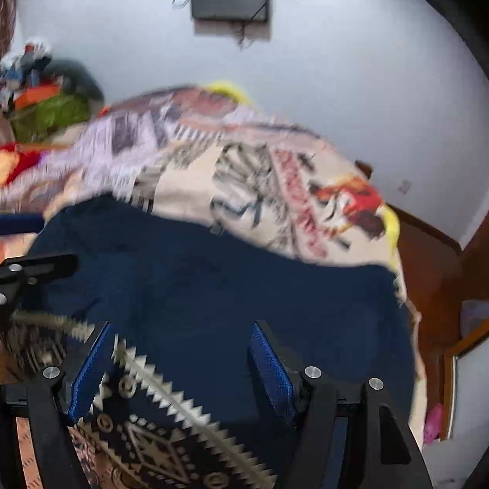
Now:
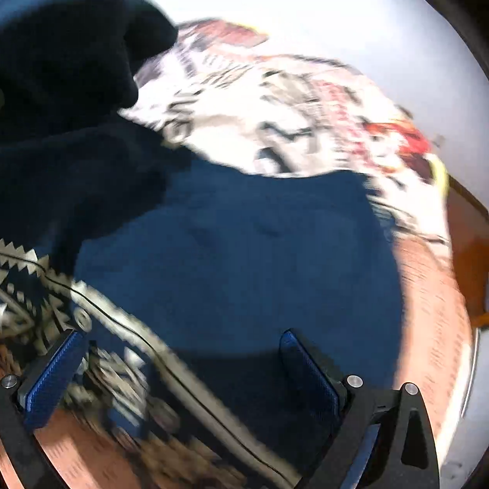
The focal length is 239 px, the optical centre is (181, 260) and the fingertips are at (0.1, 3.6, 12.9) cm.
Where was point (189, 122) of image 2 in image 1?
[151, 199]
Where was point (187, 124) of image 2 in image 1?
[149, 201]
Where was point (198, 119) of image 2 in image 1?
[159, 195]
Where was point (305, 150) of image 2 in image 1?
[250, 223]
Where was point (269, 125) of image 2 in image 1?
[220, 202]
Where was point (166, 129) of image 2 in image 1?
[132, 203]
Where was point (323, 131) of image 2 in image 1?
[271, 202]
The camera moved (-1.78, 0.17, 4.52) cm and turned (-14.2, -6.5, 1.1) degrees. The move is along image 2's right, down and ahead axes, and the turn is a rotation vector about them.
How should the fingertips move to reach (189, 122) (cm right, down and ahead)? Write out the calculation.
In image 1: (151, 199)
Lens distortion: too large to triangulate
Depth ≈ 26.2 cm
Right of the camera ≈ 1.1 cm
Down from the camera ≈ -17.2 cm
Offset = (right, down, depth) − fingertips = (1.1, -17.2, 26.2) − (0.1, 3.6, 12.9) = (1.0, -20.8, 13.3) cm
Would the fingertips close on that exact spot? no
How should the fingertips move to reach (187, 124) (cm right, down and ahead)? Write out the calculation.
In image 1: (149, 201)
Lens distortion: too large to triangulate
Depth ≈ 26.3 cm
Right of the camera ≈ 0.8 cm
Down from the camera ≈ -16.9 cm
Offset = (right, down, depth) − fingertips = (0.8, -16.9, 26.3) − (0.1, 3.6, 12.9) = (0.7, -20.5, 13.4) cm
Would the fingertips close on that exact spot? no
